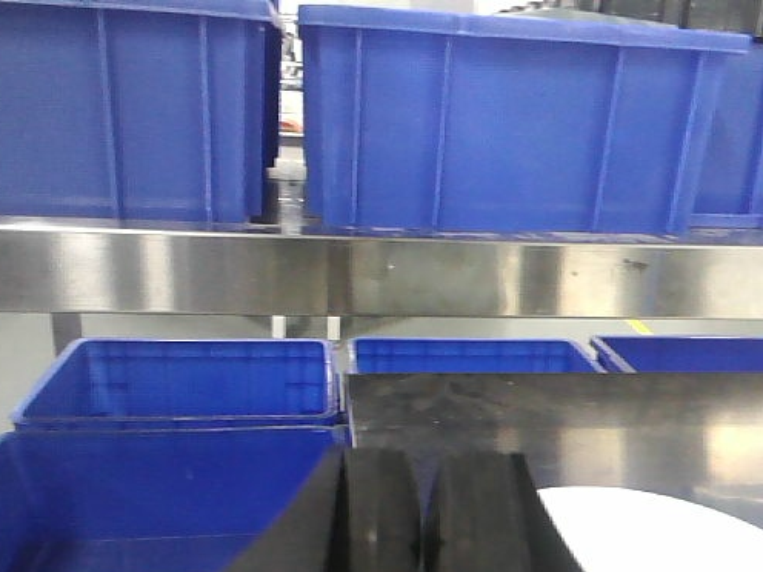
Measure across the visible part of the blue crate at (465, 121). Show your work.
Real span ≈ 32.7 cm
Opposite edges: (305, 114), (706, 132)
Span in the image = √((706 - 305)² + (132 - 114)²) = 401 px
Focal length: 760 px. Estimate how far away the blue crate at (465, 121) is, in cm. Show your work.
Depth = focal length × real span / span in the image = 760 × 32.7 / 401 = 62.0 cm
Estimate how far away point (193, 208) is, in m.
0.574
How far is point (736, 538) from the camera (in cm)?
35.8
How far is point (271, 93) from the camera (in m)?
0.610
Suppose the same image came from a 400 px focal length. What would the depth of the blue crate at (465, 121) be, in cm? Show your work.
Depth = focal length × real span / span in the image = 400 × 32.7 / 401 = 32.6 cm
